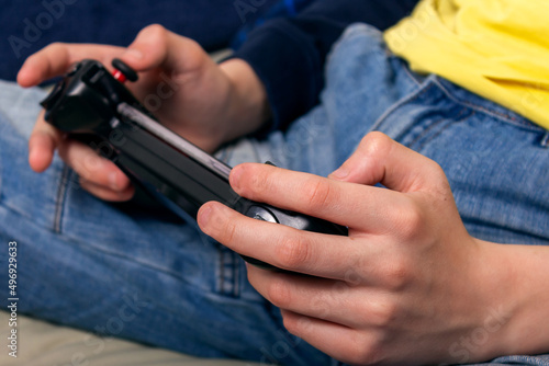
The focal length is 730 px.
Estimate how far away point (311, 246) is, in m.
0.247
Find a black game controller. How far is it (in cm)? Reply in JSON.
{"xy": [153, 147], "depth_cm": 29.7}
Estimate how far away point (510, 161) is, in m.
0.297
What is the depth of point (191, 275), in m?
0.328
